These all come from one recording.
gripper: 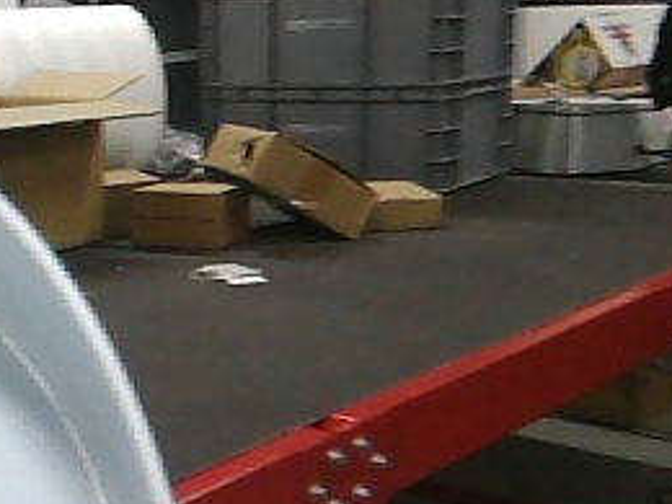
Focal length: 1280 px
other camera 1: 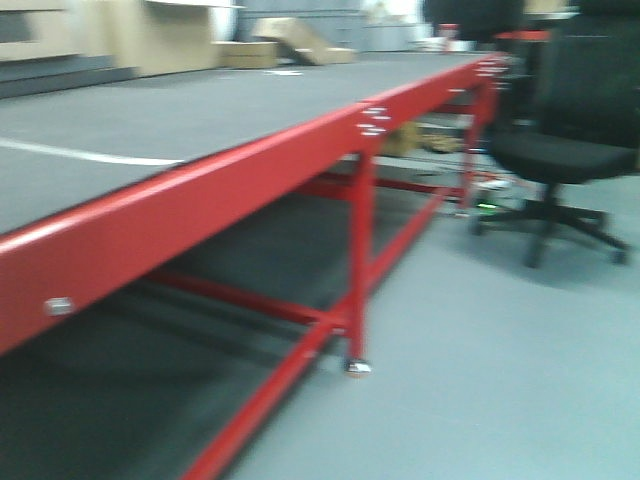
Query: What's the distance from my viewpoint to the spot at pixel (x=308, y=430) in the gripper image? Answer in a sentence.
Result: The image puts the spot at pixel (x=308, y=430) in the gripper image at a depth of 101.4 centimetres.
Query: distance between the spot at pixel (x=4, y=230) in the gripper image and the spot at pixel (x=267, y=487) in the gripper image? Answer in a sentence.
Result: The straight-line distance between the spot at pixel (x=4, y=230) in the gripper image and the spot at pixel (x=267, y=487) in the gripper image is 84.1 centimetres.
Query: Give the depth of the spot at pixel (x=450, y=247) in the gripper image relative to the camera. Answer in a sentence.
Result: The depth at the spot at pixel (x=450, y=247) in the gripper image is 137.0 centimetres.
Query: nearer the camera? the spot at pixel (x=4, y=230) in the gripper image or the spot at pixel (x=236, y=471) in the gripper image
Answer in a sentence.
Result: Of the spot at pixel (x=236, y=471) in the gripper image and the spot at pixel (x=4, y=230) in the gripper image, the one nearer the lens is the spot at pixel (x=4, y=230) in the gripper image.
